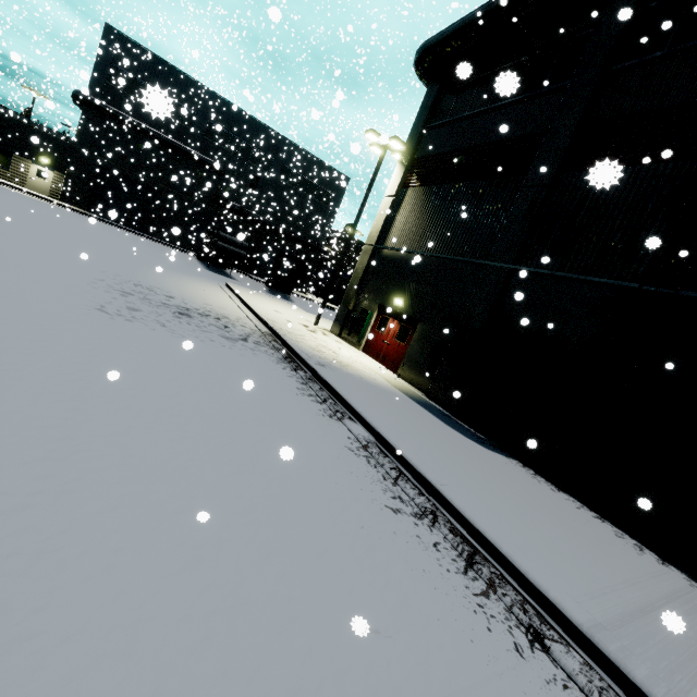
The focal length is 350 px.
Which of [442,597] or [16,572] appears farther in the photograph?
[442,597]

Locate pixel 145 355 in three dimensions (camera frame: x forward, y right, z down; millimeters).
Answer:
(6629, -3863, 135)

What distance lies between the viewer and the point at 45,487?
302cm

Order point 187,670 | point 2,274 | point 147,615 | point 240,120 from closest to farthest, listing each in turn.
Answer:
point 187,670, point 147,615, point 2,274, point 240,120

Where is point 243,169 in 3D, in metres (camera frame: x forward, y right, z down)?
(36.59, -11.04, -18.81)

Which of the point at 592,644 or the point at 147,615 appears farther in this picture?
the point at 592,644

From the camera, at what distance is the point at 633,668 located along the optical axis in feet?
10.9

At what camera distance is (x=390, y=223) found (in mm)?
16906

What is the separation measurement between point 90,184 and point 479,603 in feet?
126

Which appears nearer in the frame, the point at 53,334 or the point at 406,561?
the point at 406,561

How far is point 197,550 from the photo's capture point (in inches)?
120

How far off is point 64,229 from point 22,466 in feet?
66.6

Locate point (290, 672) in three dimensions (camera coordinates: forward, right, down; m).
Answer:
(2.40, -0.40, 2.23)

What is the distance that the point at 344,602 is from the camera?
123 inches

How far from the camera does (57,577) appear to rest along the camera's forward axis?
2.39 meters

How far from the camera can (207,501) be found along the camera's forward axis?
11.9 feet

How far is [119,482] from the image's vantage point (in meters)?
3.41

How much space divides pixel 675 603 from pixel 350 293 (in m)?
15.2

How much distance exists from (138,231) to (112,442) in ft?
122

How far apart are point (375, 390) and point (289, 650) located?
7.71 m

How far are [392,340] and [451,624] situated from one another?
11850 mm

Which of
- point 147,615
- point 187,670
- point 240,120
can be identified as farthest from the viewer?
point 240,120

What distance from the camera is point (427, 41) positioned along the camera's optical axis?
15469mm
